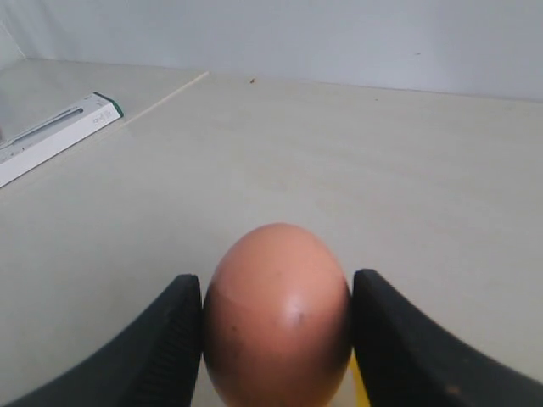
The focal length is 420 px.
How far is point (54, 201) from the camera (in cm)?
43.9
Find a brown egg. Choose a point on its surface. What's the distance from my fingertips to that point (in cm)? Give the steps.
Where the fingertips would meet: pixel (275, 304), depth: about 12.0 cm
Brown egg: pixel (277, 339), depth: about 9.5 cm
Forward = object depth - fingertip depth = 9.5 - 12.0 = -2.5 cm
Right of the fingertips: about 0.0 cm
Down from the fingertips: about 0.1 cm
Total distance = sqrt(forward^2 + right^2 + down^2) = sqrt((-2.5)^2 + 0.0^2 + 0.1^2) = 2.5 cm
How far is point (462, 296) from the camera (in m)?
0.193
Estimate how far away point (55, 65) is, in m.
1.138
